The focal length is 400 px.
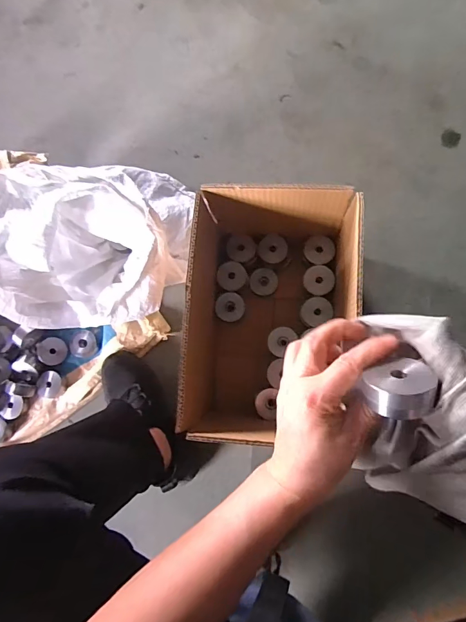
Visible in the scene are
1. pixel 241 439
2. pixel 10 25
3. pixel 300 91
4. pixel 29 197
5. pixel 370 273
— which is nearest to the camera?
pixel 241 439

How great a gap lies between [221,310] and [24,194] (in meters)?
0.318

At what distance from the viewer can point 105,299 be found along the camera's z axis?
560 mm

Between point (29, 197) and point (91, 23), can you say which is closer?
point (29, 197)

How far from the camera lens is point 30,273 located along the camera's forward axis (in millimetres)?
596

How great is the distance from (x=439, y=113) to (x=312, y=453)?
2.337 ft

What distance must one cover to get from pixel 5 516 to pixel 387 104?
825mm

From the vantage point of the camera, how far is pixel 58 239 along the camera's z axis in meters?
0.693

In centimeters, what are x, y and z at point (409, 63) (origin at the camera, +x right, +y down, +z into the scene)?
(33.0, -46.2, 74.1)

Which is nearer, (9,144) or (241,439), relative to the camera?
(241,439)

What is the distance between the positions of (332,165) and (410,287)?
26.5cm

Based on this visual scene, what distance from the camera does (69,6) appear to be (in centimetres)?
84.6

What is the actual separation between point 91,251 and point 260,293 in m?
0.319

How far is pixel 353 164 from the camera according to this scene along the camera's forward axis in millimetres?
734

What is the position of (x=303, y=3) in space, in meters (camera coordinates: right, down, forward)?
(0.138, -0.603, 0.780)

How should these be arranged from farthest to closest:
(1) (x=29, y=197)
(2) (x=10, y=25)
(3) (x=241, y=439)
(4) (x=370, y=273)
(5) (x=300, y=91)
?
(2) (x=10, y=25)
(5) (x=300, y=91)
(4) (x=370, y=273)
(1) (x=29, y=197)
(3) (x=241, y=439)

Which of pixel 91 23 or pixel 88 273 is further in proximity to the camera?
pixel 91 23

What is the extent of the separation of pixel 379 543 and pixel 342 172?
0.631 meters

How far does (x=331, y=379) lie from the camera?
278 millimetres

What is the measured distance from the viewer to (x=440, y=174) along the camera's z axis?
0.713 m

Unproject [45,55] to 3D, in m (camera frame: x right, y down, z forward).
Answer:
(-0.389, -0.529, 0.823)

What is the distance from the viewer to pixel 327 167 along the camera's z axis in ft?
2.416

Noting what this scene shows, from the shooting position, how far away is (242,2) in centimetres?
79.7
